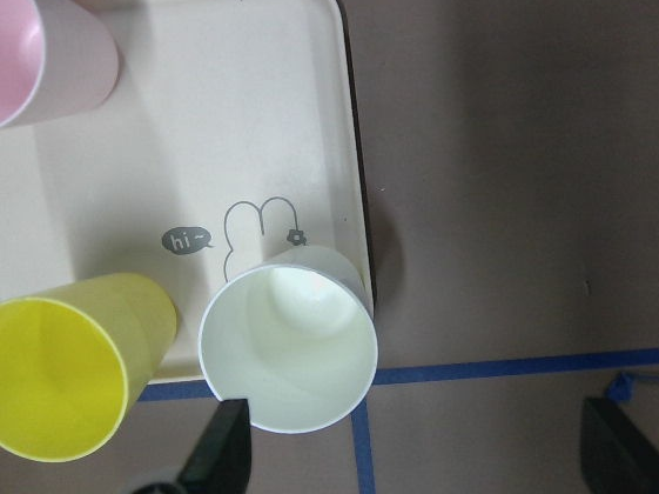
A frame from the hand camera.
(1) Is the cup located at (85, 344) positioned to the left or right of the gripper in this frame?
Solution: Left.
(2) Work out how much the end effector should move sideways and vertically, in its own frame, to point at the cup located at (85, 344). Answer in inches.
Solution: Left: 6.7 in and down: 1.0 in.
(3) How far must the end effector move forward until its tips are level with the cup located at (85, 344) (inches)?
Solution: 4.9 in.
